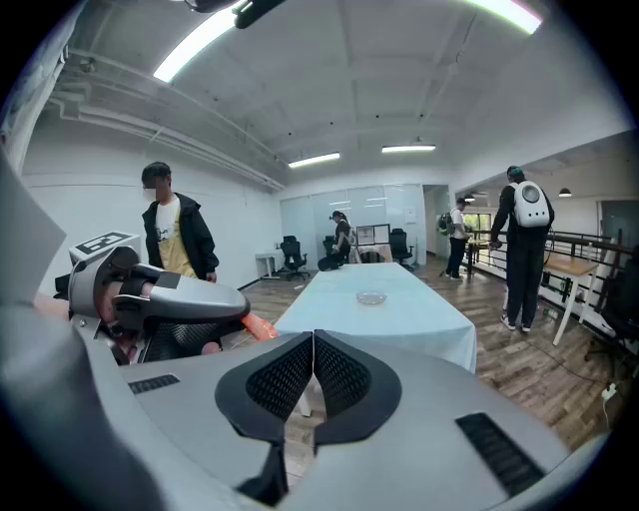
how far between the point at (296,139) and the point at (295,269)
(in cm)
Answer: ~349 cm
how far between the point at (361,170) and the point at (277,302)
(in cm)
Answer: ~415 cm
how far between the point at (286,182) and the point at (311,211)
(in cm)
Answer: ~134 cm
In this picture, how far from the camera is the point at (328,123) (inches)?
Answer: ~116 in
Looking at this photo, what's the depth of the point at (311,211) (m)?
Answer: ~4.57 m
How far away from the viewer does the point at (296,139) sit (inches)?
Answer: ~134 in
